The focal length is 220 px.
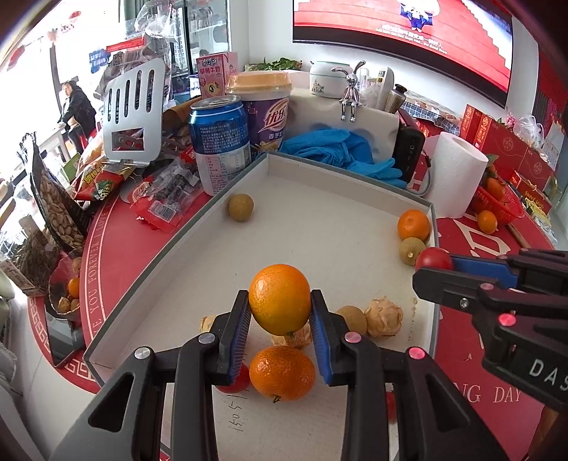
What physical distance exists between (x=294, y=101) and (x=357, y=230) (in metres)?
0.191

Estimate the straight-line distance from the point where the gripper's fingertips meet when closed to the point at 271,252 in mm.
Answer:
70

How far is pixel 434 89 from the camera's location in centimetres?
108.3

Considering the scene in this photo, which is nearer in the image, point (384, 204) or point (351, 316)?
point (351, 316)

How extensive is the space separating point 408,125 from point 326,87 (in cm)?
12.2

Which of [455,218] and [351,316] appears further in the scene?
[455,218]

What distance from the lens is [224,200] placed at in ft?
0.678

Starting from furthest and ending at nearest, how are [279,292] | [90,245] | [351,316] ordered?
[90,245]
[351,316]
[279,292]

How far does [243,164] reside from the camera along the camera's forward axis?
8.91 inches

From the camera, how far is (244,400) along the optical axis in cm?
11.4

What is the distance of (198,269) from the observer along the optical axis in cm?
18.2

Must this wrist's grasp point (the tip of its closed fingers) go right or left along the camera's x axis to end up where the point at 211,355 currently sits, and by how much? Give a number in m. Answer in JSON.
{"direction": "left", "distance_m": 0.025}

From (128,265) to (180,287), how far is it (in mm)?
78

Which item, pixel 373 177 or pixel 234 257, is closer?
pixel 234 257

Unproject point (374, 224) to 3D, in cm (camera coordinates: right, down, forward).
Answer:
(10.4, -1.9, 21.9)

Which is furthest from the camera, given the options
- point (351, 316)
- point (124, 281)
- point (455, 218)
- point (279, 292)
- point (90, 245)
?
point (455, 218)

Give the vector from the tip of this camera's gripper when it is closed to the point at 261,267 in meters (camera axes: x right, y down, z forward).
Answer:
(-0.014, -0.013, 0.055)

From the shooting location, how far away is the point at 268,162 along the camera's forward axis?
0.852 ft

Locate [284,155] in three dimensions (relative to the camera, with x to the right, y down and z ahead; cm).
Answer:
(0.7, -10.5, 24.9)

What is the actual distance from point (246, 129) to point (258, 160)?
4.3cm

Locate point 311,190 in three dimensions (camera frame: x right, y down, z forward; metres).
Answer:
(0.039, -0.061, 0.253)

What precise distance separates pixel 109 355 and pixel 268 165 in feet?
0.866

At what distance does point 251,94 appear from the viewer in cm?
19.6

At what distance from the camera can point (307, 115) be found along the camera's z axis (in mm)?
257

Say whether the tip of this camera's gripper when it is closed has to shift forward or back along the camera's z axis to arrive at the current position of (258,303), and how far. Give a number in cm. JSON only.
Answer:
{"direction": "back", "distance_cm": 3.0}

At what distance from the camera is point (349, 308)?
13.7 cm

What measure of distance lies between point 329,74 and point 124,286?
1.084 ft
